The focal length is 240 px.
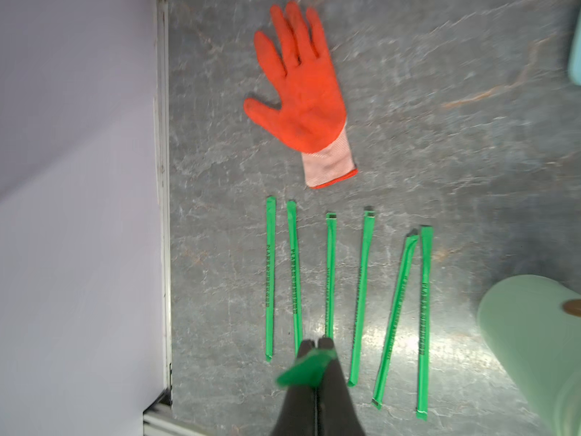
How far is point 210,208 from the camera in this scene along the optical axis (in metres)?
0.40

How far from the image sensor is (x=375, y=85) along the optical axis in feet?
0.98

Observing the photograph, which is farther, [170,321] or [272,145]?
[170,321]

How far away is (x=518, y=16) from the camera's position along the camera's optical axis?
24.3 cm

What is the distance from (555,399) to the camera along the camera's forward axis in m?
0.16

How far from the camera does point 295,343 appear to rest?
0.37 metres

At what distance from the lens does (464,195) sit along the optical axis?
277 millimetres

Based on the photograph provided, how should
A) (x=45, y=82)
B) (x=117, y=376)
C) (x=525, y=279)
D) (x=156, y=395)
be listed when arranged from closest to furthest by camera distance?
(x=525, y=279) < (x=45, y=82) < (x=117, y=376) < (x=156, y=395)

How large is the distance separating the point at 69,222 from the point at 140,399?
33.4 cm

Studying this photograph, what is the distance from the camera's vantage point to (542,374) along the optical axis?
0.17 meters

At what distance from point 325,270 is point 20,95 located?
41.2cm

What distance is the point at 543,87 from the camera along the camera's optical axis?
24.1 centimetres

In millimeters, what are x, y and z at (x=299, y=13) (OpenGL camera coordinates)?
(12, 241, -305)

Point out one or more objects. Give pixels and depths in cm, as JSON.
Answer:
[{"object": "orange glove", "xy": [300, 94], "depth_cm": 32.3}]

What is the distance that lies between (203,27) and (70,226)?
1.070 feet

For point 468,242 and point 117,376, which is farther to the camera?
point 117,376

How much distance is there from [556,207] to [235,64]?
438mm

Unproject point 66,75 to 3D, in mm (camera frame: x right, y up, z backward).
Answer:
(-288, 173, -340)
